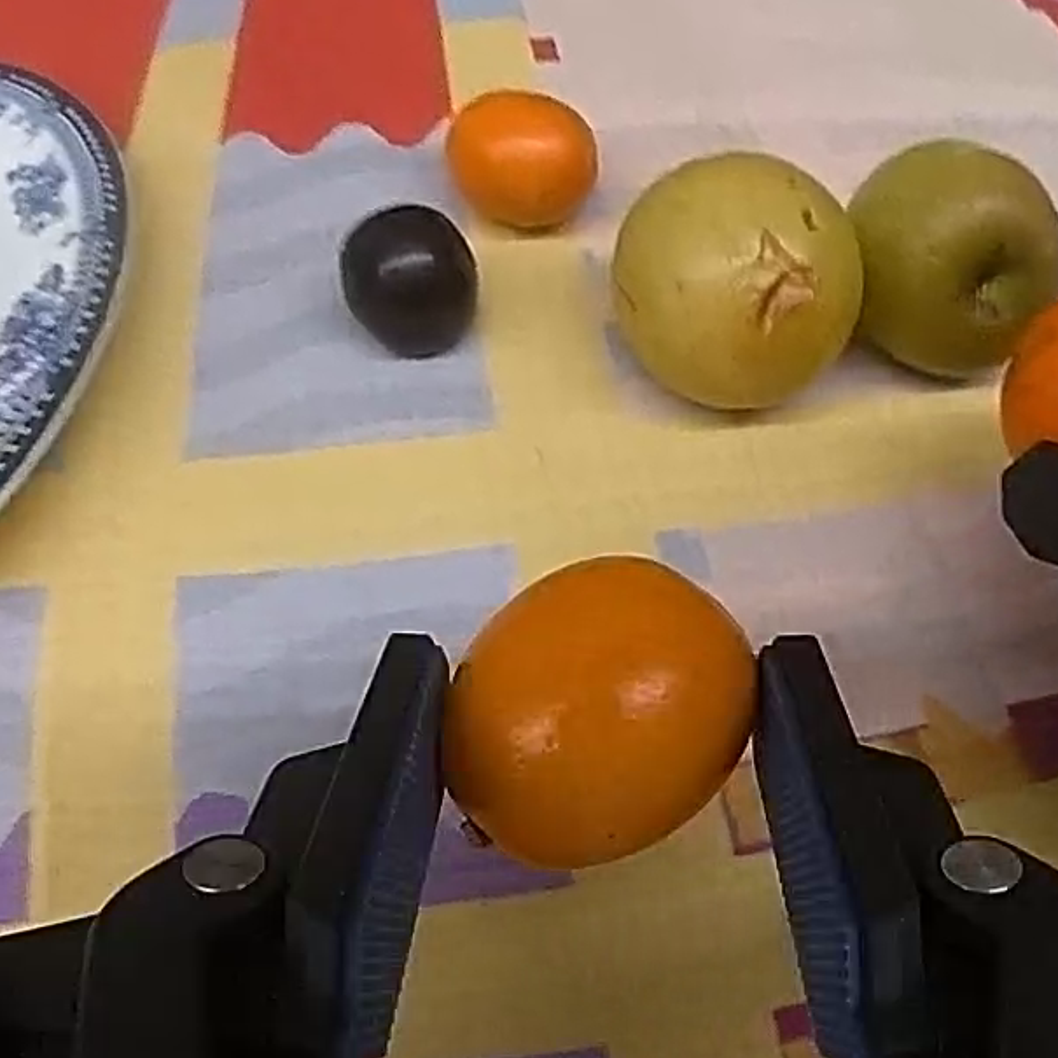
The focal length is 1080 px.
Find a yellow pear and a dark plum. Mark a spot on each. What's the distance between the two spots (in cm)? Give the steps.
Yellow pear: pixel (737, 282), depth ≈ 18.5 cm
Dark plum: pixel (408, 278), depth ≈ 20.7 cm
Gap in the image plane ≈ 6.1 cm
Depth gap = 20.7 - 18.5 = 2.2 cm
Straight-line distance = √(gap in the image plane² + depth gap²) = √(6.1² + 2.2²) = 6.5 cm
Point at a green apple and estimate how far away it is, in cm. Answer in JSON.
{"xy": [959, 273], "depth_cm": 20.1}
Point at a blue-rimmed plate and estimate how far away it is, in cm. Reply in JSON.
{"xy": [37, 273], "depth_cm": 21.1}
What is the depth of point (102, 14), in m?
0.30
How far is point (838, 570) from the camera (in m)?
0.19
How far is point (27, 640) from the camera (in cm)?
16.7
